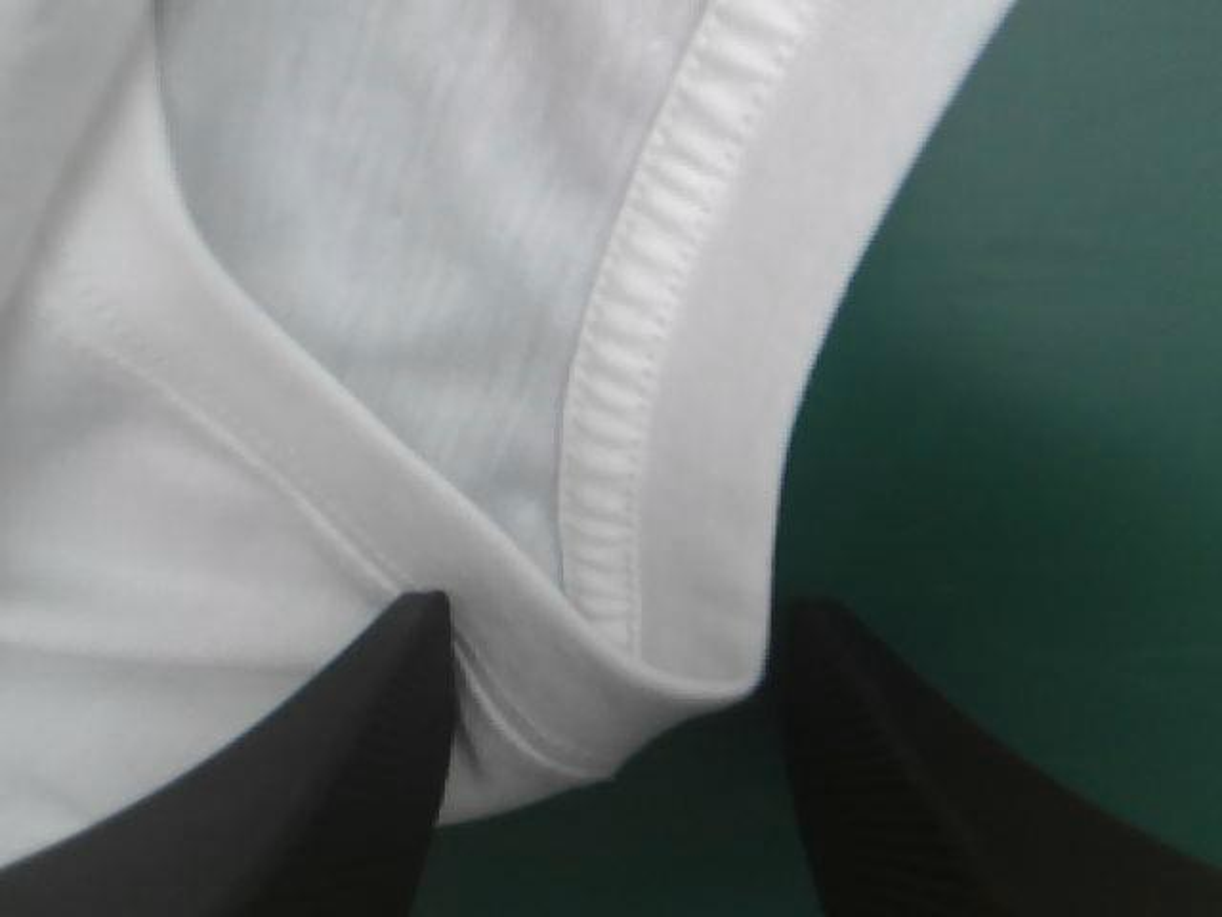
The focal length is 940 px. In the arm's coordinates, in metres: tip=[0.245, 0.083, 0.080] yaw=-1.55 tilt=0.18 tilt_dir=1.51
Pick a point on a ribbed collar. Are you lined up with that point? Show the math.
Ribbed collar: pixel (642, 384)
Going straight down, the gripper lands at: (618, 662)
Offset right in the image ≈ 0.002 m
Offset up in the image ≈ 0.039 m
Image right, in the arm's axes = (cos(yaw), sin(yaw)) = (cos(-1.55), sin(-1.55)) = (0.021, -1.000)
Image up, in the arm's axes = (-sin(yaw), cos(yaw)) = (1.000, 0.021)
Move = offset right × image right + offset up × image up = 0.002 × (0.021, -1.000) + 0.039 × (1.000, 0.021) = (0.039, -0.001) m
Goal = tip + move = (0.245, 0.083) + (0.039, -0.001) = (0.284, 0.082) m
Length of the move = √(0.039² + (-0.001)²) = 0.039 m
Lined up (within 0.02 m)? 0.039 ≥ 0.02, so no
